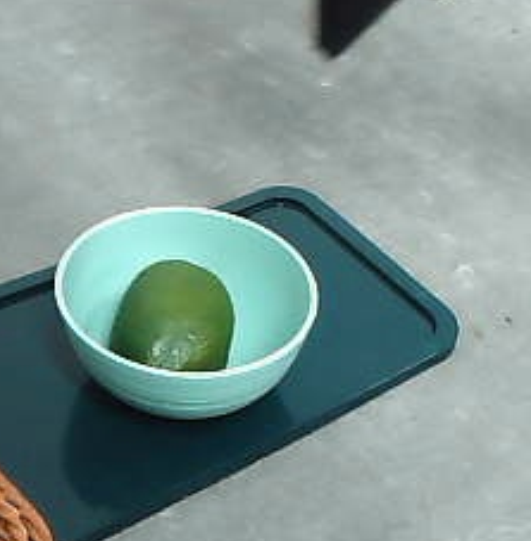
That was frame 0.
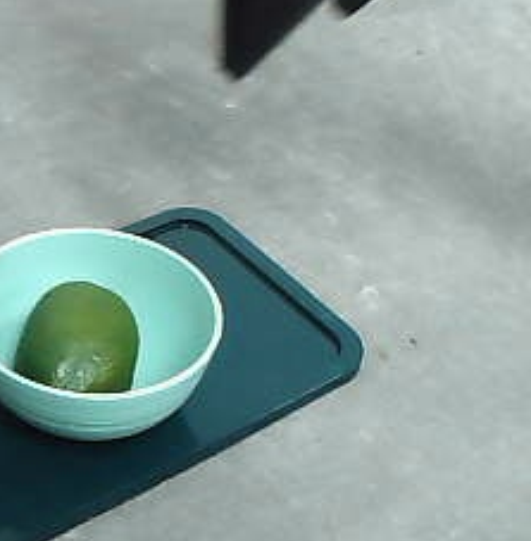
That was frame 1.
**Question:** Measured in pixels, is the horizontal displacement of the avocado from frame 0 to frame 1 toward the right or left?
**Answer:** Left.

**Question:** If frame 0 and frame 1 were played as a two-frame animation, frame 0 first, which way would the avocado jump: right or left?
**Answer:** Left.

